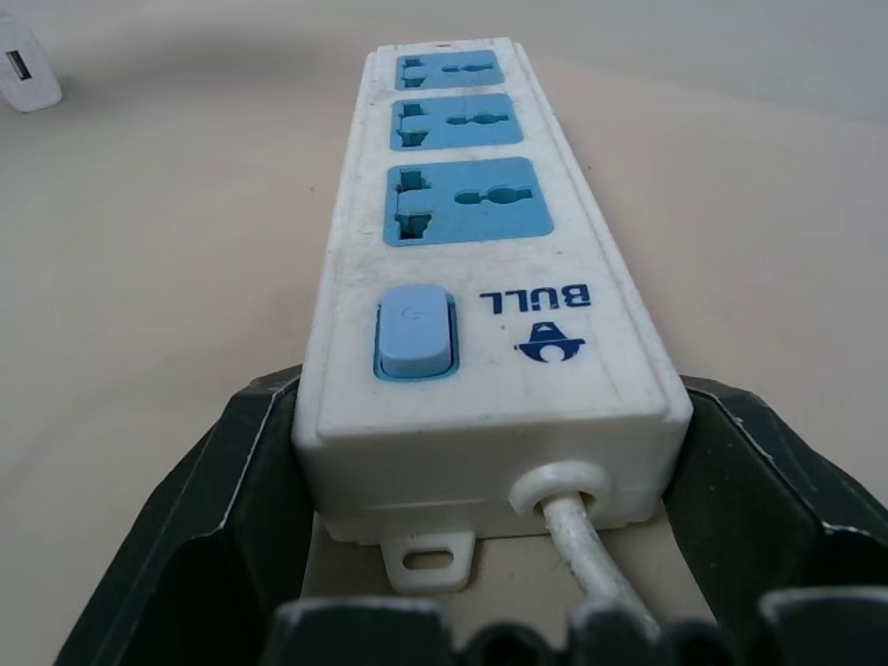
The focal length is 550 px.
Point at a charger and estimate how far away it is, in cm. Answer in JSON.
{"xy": [491, 391], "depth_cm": 7.5}
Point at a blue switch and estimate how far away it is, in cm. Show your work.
Pixel: (414, 346)
Endpoints: (379, 331), (450, 331)
Apparent span = 450 - 379 = 71 px
True span ≈ 1.0 cm
Depth = focal length * true span / apparent span = 550 * 1.0 / 71 = 7.7 cm
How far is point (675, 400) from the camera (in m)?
0.074
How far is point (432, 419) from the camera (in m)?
0.072
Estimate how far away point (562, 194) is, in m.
0.112
